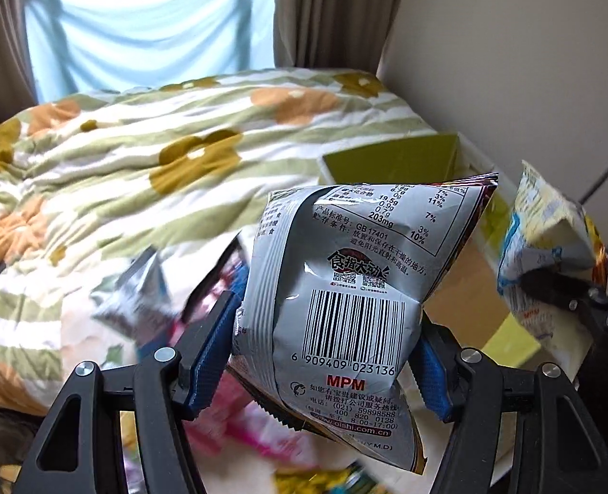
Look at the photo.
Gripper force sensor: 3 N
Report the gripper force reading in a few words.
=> 3 N
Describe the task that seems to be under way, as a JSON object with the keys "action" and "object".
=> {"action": "picking up and moving", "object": "snack bag"}
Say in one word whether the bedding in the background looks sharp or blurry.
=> Blurry
Guess how far the surface at [381, 233] is from the lens. Measure in inches. Number only.
=> 3.5
Which of the spot at [347, 307] and the surface at [420, 63] is the camera farther from?
=> surface at [420, 63]
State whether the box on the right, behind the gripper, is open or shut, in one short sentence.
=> The box is open at the top.
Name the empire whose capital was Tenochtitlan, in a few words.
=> The Aztec Empire
